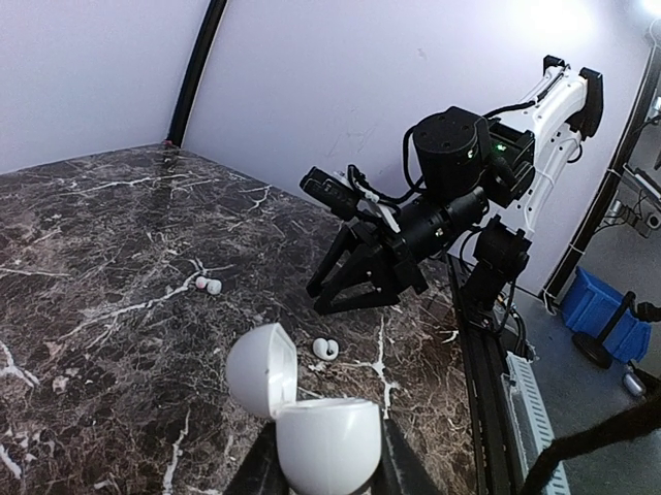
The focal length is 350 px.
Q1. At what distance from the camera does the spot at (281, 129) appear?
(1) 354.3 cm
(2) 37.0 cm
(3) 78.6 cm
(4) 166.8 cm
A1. (3) 78.6 cm

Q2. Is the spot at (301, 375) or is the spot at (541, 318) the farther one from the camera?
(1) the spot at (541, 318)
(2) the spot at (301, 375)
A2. (1) the spot at (541, 318)

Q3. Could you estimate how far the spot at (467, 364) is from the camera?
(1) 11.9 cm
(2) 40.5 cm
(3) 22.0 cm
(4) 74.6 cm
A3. (2) 40.5 cm

